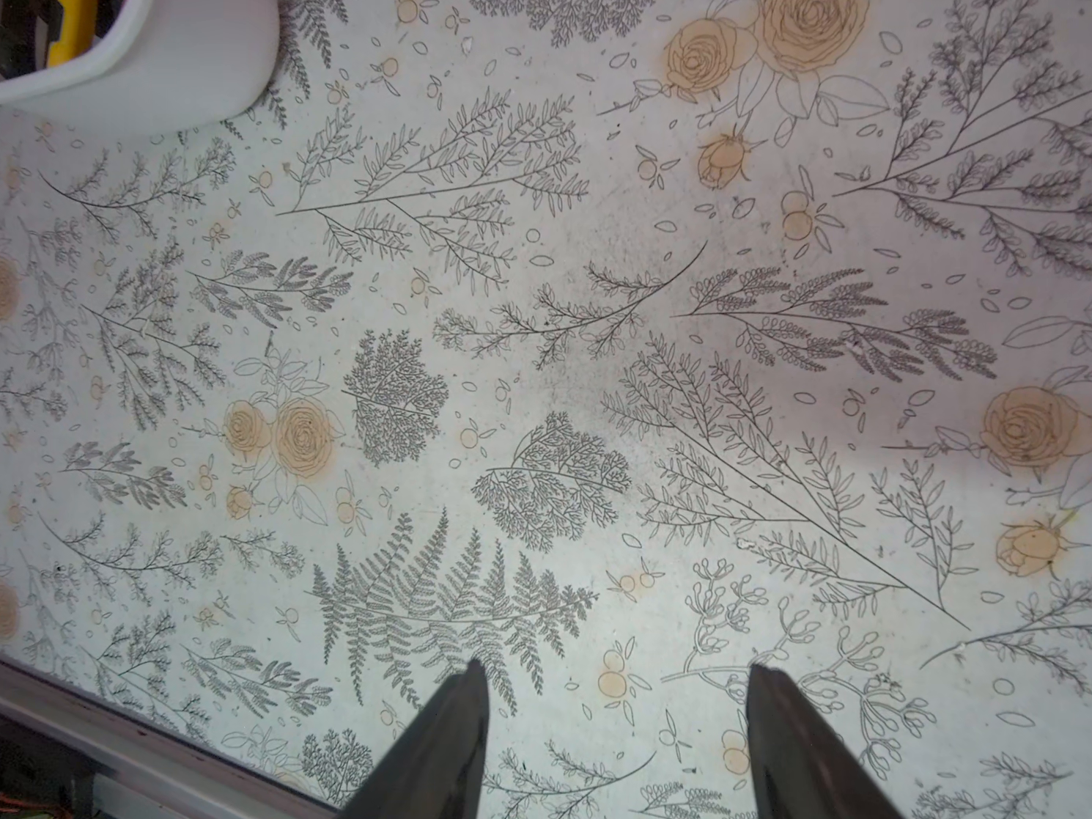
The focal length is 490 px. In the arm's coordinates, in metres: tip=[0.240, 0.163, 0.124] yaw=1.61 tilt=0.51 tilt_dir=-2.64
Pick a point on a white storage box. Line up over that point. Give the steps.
White storage box: at (179, 68)
Going straight down, the gripper lands at: (681, 551)
Error right in the picture ≈ -0.220 m
Error up in the picture ≈ 0.197 m
Picture right, in the arm's axes = (cos(yaw), sin(yaw)) = (cos(1.61), sin(1.61)) = (-0.039, 0.999)
Picture up, in the arm's axes = (-sin(yaw), cos(yaw)) = (-0.999, -0.039)
Move = error right × picture right + error up × picture up = -0.220 × (-0.039, 0.999) + 0.197 × (-0.999, -0.039) = (-0.188, -0.227) m
Goal = tip + move = (0.240, 0.163) + (-0.188, -0.227) = (0.052, -0.064) m
Length of the move = √((-0.188)² + (-0.227)²) = 0.295 m
Lined up to begin with (within 0.02 m)? 0.295 ≥ 0.02, so no
